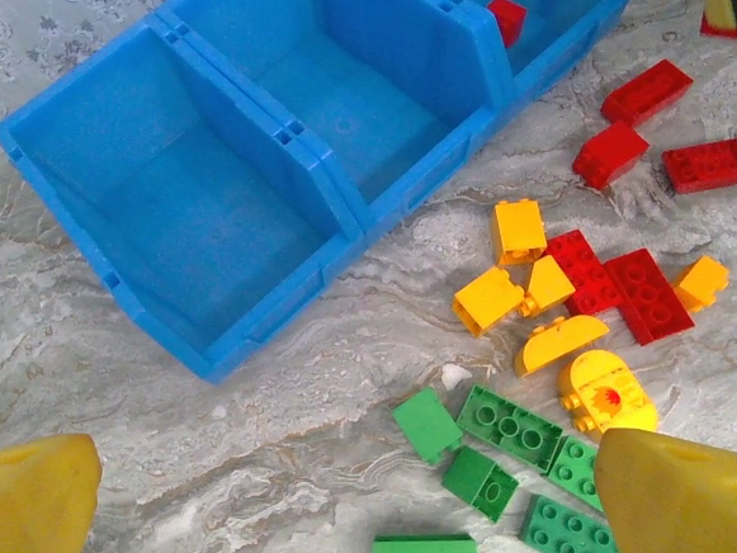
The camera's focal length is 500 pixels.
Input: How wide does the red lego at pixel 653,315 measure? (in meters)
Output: 0.038
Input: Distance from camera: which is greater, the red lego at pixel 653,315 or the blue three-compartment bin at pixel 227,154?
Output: blue three-compartment bin
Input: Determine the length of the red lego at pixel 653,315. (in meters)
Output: 0.062
